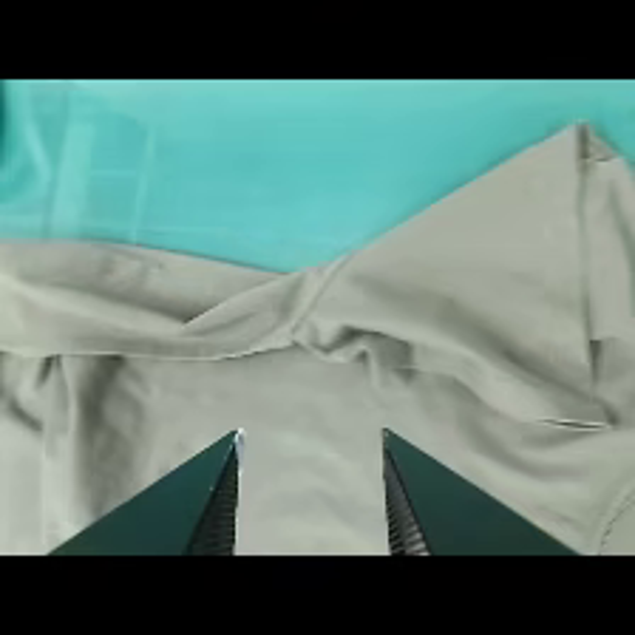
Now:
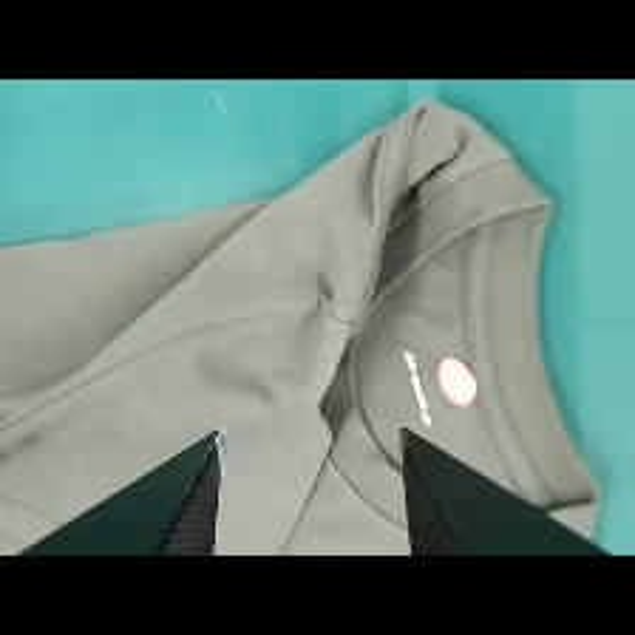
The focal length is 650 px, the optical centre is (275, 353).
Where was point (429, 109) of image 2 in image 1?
out of view
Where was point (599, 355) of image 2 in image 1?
out of view
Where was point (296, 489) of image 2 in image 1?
hidden
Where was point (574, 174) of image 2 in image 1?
out of view
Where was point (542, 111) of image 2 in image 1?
out of view
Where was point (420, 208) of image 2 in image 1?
out of view
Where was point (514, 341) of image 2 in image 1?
out of view
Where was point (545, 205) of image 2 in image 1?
out of view
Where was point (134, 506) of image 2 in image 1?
on the gripper
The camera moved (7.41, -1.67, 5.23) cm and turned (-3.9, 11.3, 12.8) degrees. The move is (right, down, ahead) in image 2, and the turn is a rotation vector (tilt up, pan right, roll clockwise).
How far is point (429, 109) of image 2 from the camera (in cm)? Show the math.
In image 1: out of view, so can't triangulate
Depth by eye ≈ 28.2 cm
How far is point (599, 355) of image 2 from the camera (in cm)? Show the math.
In image 1: out of view, so can't triangulate
Depth by eye ≈ 28.9 cm
